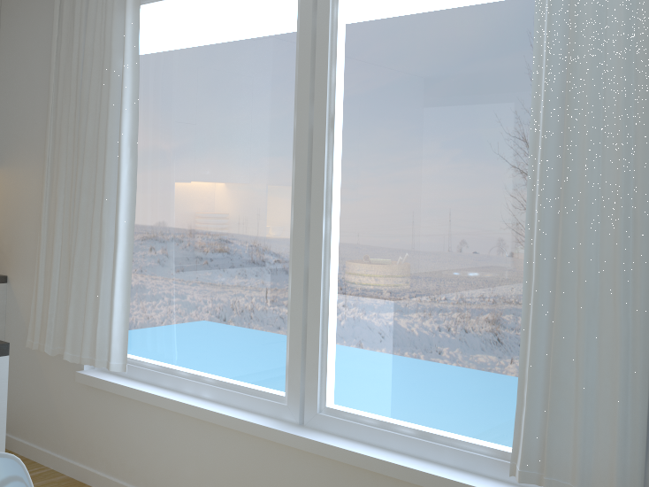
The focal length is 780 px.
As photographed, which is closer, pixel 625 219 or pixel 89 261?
pixel 625 219

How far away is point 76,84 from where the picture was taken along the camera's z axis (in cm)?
385

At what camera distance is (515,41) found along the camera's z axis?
2596mm

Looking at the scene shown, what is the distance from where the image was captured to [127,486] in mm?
3719

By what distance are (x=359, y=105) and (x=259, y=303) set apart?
3.09 ft

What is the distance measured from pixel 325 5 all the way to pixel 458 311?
4.21 ft

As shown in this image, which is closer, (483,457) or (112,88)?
(483,457)

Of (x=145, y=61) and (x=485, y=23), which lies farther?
(x=145, y=61)

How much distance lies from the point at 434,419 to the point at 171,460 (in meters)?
1.33

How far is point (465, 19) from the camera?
270 cm

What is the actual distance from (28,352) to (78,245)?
2.85 ft

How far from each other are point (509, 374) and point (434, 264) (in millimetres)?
444

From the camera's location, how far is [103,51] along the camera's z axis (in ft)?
12.2

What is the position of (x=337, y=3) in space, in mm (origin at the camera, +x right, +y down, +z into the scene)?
(52, -940, 3019)

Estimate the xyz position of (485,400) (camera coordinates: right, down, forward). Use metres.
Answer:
(0.54, 0.52, 2.71)

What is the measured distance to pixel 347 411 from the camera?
10.0 feet

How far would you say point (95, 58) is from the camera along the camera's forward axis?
3727 millimetres

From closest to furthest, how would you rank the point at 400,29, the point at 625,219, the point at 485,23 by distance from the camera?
the point at 625,219 < the point at 485,23 < the point at 400,29

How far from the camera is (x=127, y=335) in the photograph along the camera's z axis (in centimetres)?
365

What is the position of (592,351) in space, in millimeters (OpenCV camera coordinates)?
(754, 302, 2284)

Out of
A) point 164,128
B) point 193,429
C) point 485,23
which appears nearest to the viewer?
point 485,23

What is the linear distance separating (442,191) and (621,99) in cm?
74

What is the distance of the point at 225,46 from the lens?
11.2 feet
